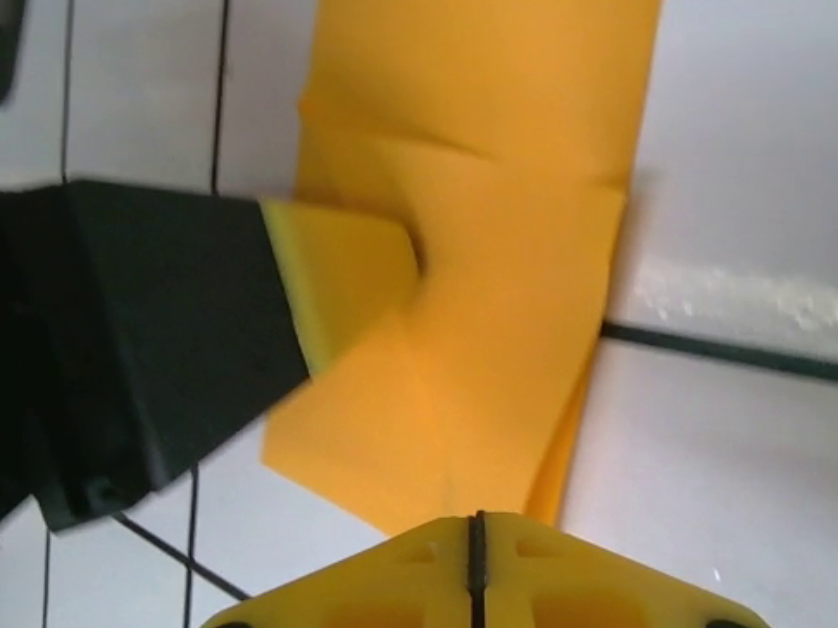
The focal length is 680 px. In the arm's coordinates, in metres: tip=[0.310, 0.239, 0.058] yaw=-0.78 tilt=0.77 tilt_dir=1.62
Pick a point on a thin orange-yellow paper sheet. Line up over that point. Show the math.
Thin orange-yellow paper sheet: at (488, 7)
Spot straight below the gripper: (624, 480)
Gap right in the image ≈ -0.026 m
Gap up in the image ≈ 0.099 m
Image right, in the arm's axes = (cos(yaw), sin(yaw)) = (cos(-0.78), sin(-0.78)) = (0.711, -0.703)
Image up, in the arm's axes = (-sin(yaw), cos(yaw)) = (0.703, 0.711)
Move = gap right × image right + gap up × image up = -0.026 × (0.711, -0.703) + 0.099 × (0.703, 0.711) = (0.051, 0.089) m
Target = tip + move = (0.310, 0.239) + (0.051, 0.089) = (0.361, 0.328) m
Length of the move = √(0.051² + 0.089²) = 0.103 m
Lined up already (within 0.02 m)? 0.103 ≥ 0.02, so no
